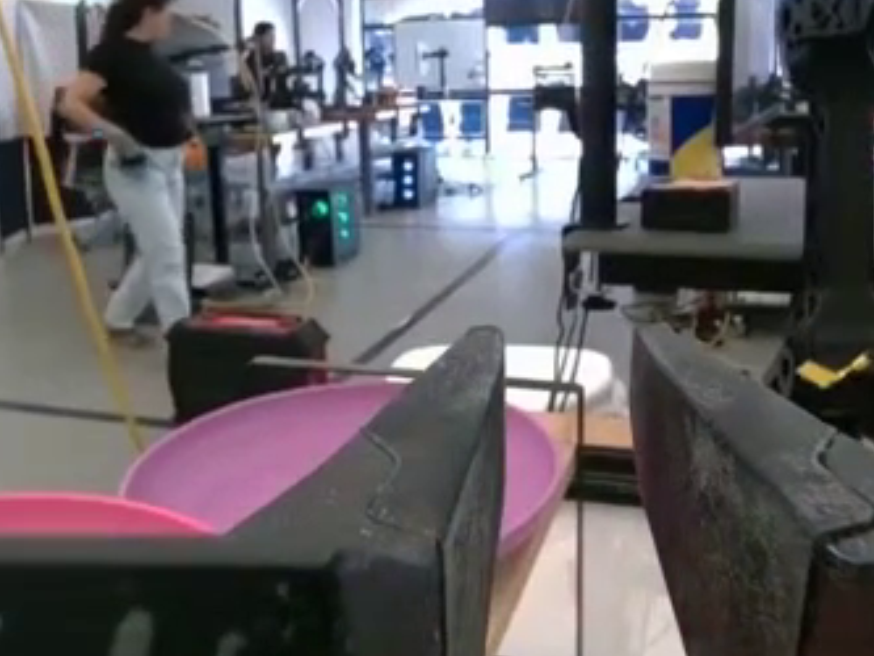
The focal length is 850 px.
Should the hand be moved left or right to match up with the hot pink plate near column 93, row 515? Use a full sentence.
To center on the hot pink plate near column 93, row 515, the arm must translate left.
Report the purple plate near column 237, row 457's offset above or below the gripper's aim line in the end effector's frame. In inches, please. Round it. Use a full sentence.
The TCP, moving up or down in gripper coordinates to center on the purple plate near column 237, row 457, needs to go 7 in down.
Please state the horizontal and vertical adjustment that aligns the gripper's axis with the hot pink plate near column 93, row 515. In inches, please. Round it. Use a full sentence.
To line the gripper up with the hot pink plate near column 93, row 515 in its own frame, it should move 6 in left and 5 in down.
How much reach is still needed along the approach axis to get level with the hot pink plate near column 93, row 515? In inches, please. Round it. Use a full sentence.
In the pointing direction, the distance still to close between the jaws and the hot pink plate near column 93, row 515 is 6 in.
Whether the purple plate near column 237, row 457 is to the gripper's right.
No
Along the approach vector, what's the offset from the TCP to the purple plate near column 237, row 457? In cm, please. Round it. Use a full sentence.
Measured along the approach axis, the fingertips are short of the purple plate near column 237, row 457 by 22 cm.
